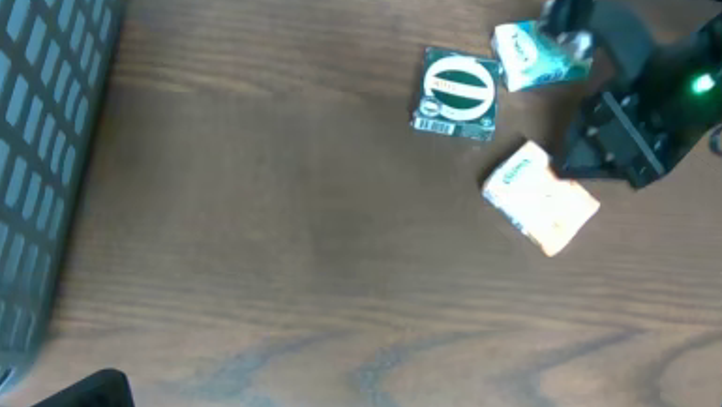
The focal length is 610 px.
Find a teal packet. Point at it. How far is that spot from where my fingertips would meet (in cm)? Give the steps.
Where the fingertips would meet: pixel (419, 406), depth ≈ 9.5 cm
Teal packet: pixel (539, 64), depth ≈ 49.0 cm
Ahead = object depth − fingertip depth = 49.0 − 9.5 = 39.5 cm
Right of the fingertips ≈ 9.2 cm
Down from the fingertips ≈ -13.5 cm
Total distance = √(ahead² + right² + down²) = √(39.5² + 9.2² + (-13.5)²) = 42.7 cm
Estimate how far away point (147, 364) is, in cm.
40.4
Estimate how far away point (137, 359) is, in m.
0.405
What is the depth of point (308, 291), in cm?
43.4
